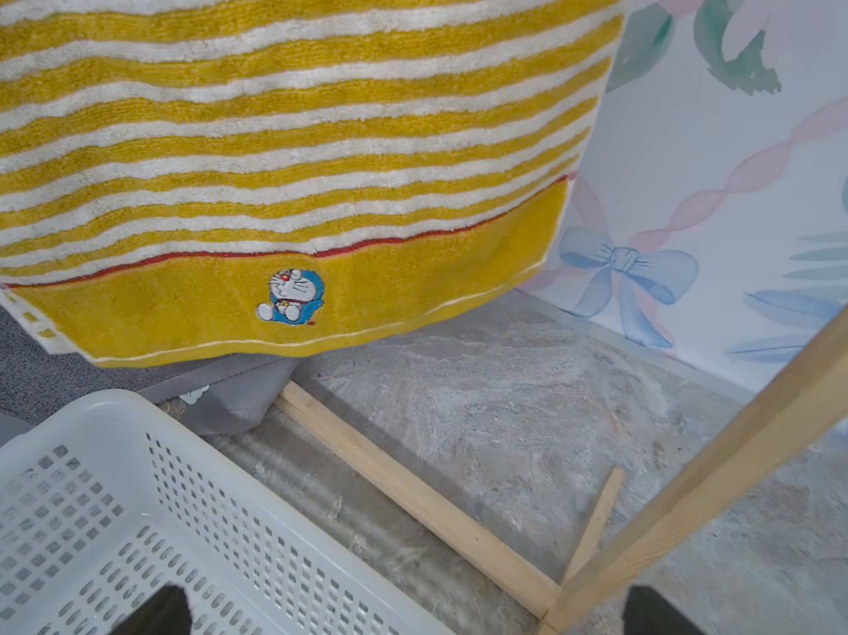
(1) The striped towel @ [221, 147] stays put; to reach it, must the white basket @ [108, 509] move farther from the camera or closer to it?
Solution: closer
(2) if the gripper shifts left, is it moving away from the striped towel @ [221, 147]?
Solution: no
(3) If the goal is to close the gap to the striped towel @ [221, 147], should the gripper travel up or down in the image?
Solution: up
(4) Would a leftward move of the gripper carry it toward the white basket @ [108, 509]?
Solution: yes
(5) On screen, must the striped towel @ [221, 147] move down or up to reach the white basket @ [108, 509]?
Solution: down
